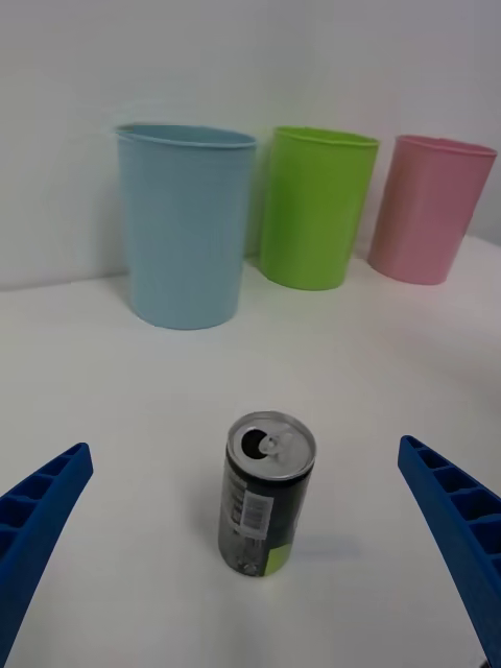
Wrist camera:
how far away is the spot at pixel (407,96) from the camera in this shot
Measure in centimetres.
73.4 cm

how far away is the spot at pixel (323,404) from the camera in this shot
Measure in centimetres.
42.5 cm

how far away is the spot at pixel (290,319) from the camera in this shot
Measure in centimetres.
57.7 cm

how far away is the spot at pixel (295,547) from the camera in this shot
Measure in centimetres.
29.3 cm

